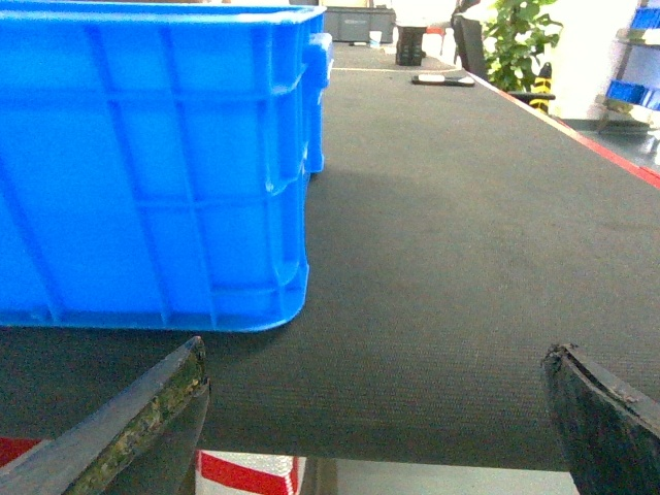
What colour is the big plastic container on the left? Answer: The big plastic container is bright blue.
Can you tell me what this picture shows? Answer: A large blue plastic bin sits on a long dark tabletop between two dark gripper fingers, with a green plant and other items in the background.
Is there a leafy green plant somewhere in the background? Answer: Yes, there is.
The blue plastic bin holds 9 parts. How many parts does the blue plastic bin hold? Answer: The blue plastic bin holds 9 parts.
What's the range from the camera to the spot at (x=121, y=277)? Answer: The camera is 0.230 meters from the spot at (x=121, y=277).
